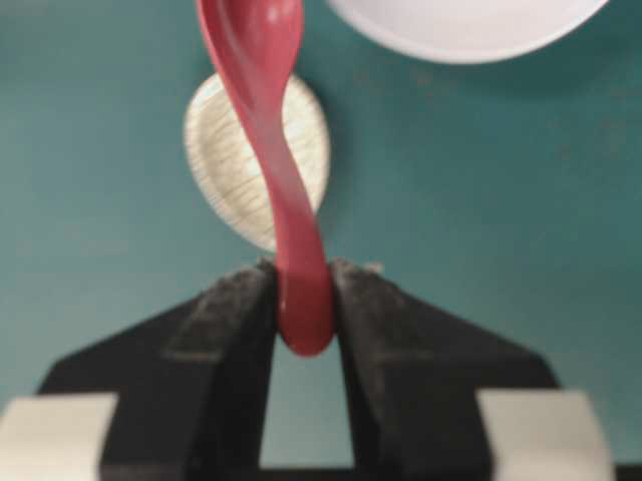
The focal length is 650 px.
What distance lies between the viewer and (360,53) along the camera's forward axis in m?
0.319

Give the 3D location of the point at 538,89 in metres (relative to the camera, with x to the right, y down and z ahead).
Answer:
(0.111, -0.081, 0.327)

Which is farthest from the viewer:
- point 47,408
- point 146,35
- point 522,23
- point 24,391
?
point 24,391

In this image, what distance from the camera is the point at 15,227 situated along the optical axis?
0.334 metres

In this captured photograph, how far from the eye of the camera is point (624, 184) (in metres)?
0.342

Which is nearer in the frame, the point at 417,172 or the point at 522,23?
the point at 522,23

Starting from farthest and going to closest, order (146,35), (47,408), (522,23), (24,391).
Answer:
1. (24,391)
2. (146,35)
3. (522,23)
4. (47,408)

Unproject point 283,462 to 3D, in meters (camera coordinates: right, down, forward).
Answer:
(-0.020, 0.124, 0.380)

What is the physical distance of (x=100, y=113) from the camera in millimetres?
321

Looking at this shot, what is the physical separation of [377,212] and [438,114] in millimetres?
59

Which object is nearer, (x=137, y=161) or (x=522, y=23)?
(x=522, y=23)

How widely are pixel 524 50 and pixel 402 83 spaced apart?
0.077 meters

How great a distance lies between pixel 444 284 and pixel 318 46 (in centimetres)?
14.2

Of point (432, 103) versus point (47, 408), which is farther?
point (432, 103)

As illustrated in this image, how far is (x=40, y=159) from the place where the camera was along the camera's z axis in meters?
0.325

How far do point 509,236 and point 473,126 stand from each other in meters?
0.063

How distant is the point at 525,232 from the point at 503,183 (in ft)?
0.098

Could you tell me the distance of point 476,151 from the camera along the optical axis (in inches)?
13.20

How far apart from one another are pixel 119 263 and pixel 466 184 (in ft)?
0.612

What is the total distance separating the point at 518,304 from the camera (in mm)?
359

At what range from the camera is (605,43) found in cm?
32.2

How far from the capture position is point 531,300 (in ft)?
1.177

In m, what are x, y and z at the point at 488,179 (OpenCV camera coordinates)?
(0.089, -0.037, 0.340)
